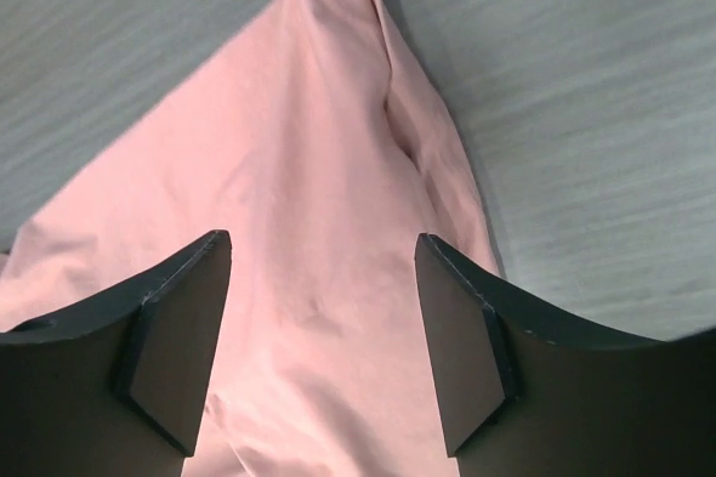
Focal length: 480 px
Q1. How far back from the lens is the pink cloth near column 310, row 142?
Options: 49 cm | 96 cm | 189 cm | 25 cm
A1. 25 cm

